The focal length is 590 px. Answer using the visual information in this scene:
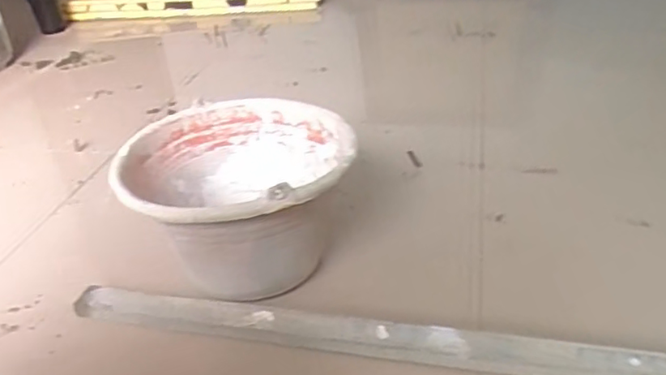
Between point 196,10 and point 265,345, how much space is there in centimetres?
127.2

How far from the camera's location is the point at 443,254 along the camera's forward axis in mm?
694

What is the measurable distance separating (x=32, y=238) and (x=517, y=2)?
1.431 m

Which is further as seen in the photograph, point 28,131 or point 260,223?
point 28,131

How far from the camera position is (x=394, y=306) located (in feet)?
2.130

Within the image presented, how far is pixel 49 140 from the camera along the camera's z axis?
3.466 ft

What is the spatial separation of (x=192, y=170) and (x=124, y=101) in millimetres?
584

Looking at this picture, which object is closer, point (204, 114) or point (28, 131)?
point (204, 114)

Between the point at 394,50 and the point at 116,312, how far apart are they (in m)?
1.035

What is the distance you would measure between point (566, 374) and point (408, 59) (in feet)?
3.438

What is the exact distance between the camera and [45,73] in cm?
131.0

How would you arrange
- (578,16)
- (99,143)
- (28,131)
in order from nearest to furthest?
(99,143) → (28,131) → (578,16)

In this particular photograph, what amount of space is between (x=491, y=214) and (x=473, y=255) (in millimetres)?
87

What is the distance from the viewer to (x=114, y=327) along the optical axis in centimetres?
64.3

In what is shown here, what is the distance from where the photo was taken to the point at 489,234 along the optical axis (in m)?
0.732

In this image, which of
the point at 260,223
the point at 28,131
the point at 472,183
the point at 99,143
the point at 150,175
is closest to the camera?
the point at 260,223

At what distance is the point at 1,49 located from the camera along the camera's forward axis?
1.328m

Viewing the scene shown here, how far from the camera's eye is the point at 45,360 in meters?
0.618

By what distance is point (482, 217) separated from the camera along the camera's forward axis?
29.60 inches

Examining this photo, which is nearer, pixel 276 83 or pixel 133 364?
pixel 133 364

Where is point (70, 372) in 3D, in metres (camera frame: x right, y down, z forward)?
(-0.265, 0.186, 0.599)

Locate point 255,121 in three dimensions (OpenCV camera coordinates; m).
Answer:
(-0.097, -0.083, 0.746)

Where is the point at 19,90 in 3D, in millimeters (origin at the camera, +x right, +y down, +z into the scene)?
(-681, -211, 1294)
